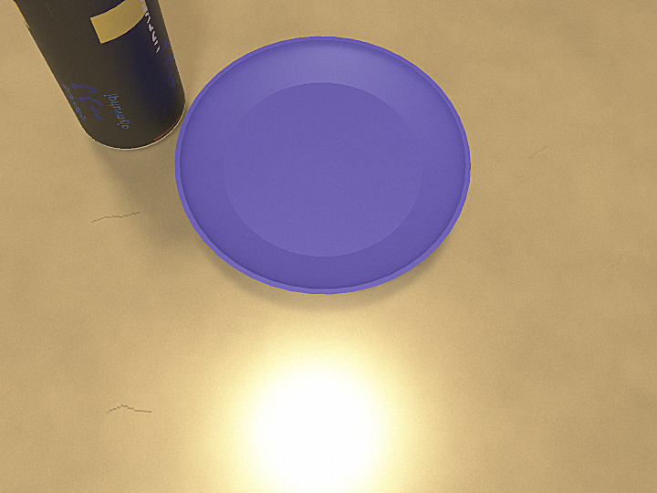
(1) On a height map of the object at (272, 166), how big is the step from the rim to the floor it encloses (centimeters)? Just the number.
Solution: 1.0
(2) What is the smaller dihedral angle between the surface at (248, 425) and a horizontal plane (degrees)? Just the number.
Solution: 0
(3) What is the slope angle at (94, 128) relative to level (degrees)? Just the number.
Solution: 90
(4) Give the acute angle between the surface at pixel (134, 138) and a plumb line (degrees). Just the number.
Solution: 0
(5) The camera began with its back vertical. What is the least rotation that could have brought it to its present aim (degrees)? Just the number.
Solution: 67
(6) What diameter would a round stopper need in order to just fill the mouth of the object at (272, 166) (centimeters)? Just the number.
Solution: 13.4
